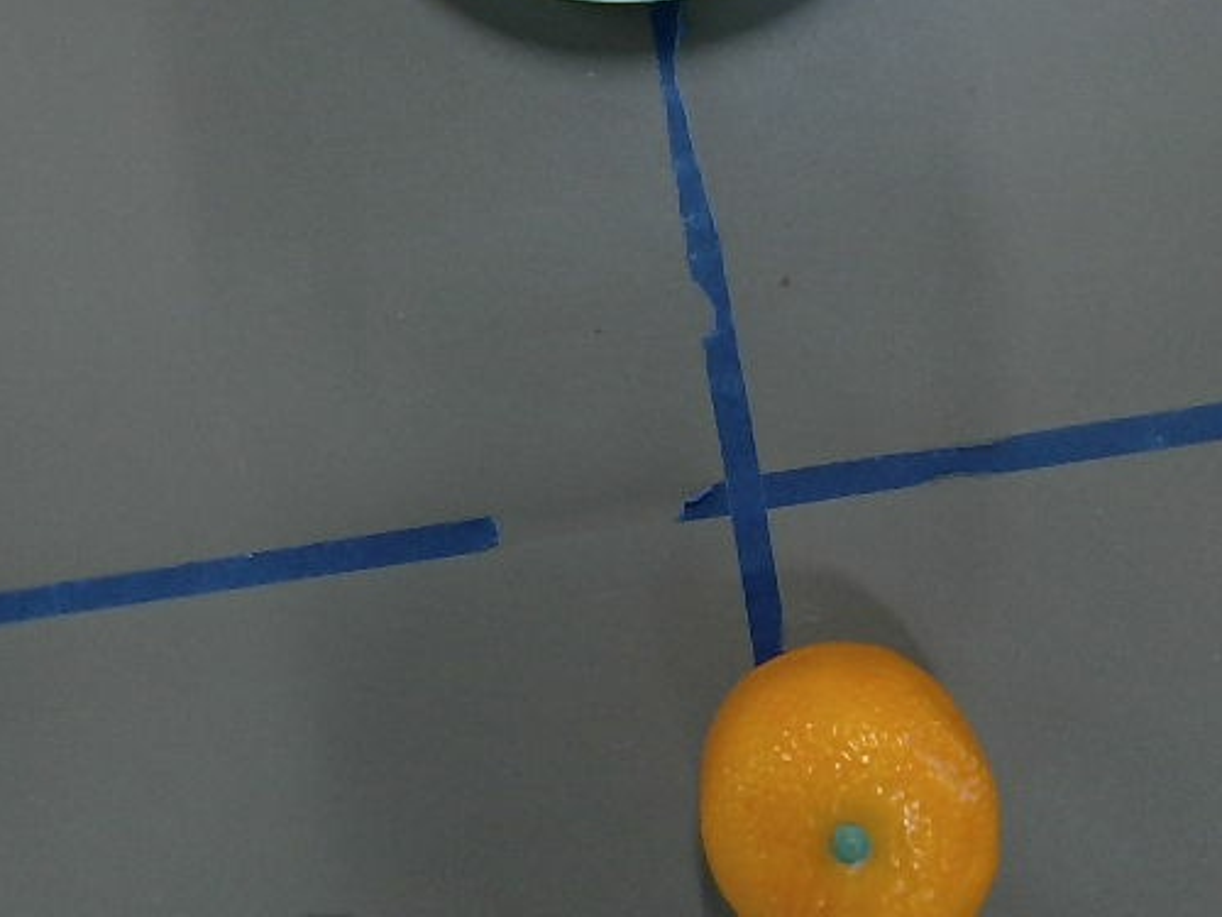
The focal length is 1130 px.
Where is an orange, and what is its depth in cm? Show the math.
Pixel: (849, 793)
Opposite edges: (702, 780), (993, 780)
Apparent size = 993 - 702 = 291 px
Real size ~ 6.7 cm
Distance = focal length * real size / apparent size = 1130 * 6.7 / 291 = 26.0 cm
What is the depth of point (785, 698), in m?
0.270
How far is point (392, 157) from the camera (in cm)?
33.5
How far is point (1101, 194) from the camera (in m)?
0.309
